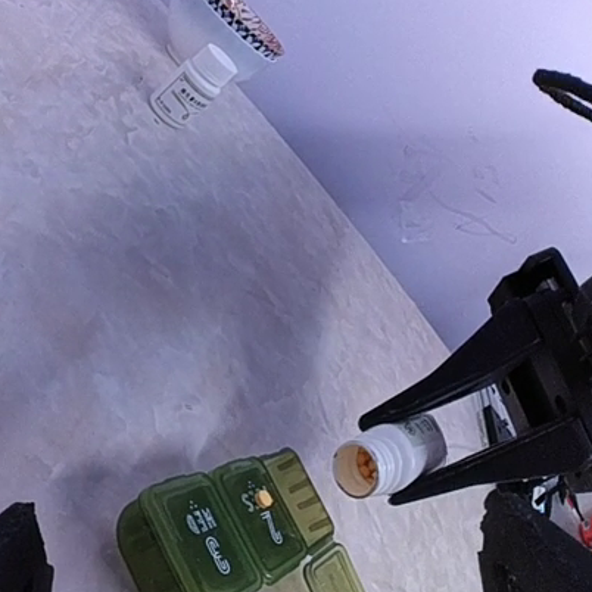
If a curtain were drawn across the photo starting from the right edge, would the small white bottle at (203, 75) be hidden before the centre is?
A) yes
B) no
B)
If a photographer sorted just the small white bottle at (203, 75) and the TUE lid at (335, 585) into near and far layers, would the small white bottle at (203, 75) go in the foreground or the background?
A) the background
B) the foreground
A)
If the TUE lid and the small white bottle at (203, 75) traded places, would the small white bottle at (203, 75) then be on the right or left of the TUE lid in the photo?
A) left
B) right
B)
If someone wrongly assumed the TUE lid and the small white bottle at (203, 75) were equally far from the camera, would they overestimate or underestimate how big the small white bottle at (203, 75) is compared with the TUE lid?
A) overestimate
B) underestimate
B)
